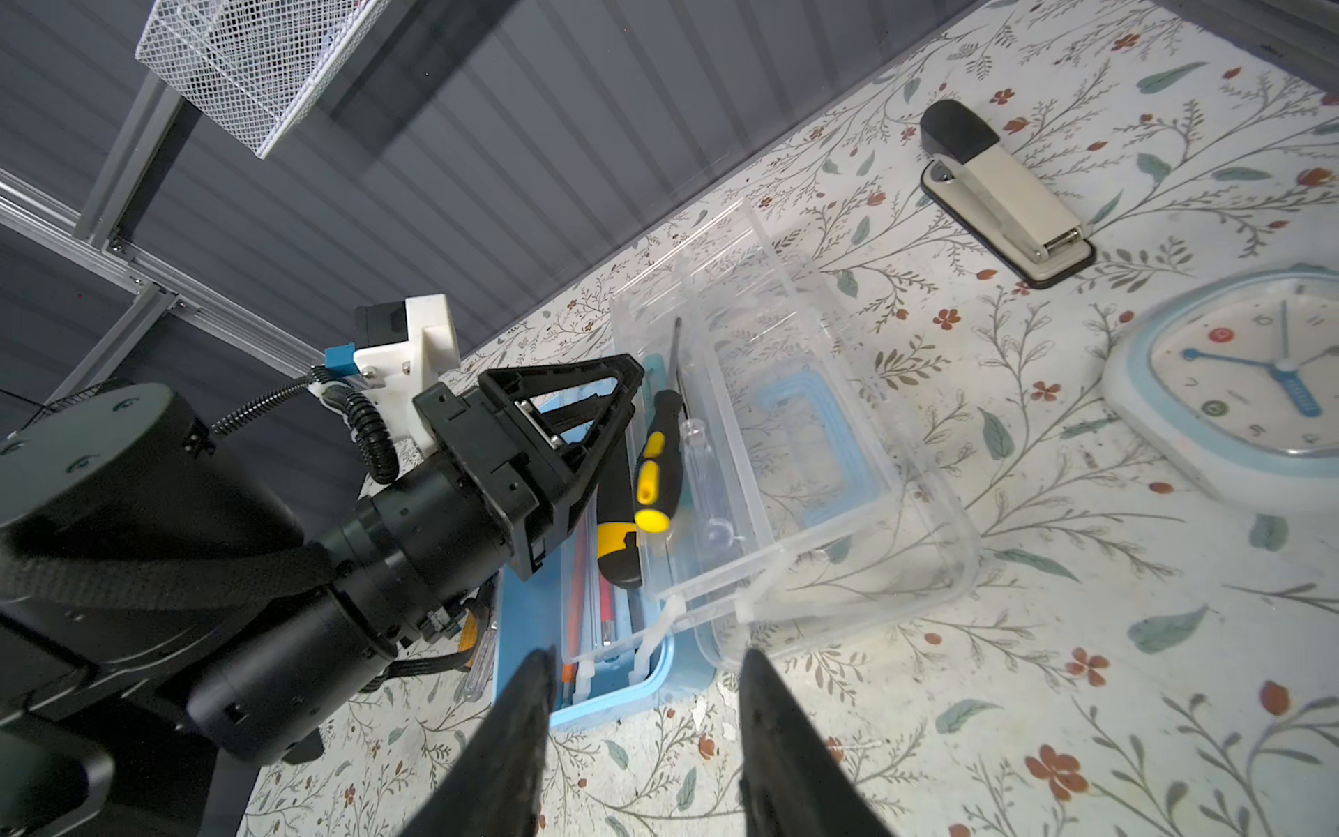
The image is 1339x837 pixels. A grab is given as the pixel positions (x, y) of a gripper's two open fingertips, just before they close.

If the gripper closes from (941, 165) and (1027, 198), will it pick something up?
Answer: No

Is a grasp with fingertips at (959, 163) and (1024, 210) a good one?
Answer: No

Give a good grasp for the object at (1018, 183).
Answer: [[938, 218], [1045, 147]]

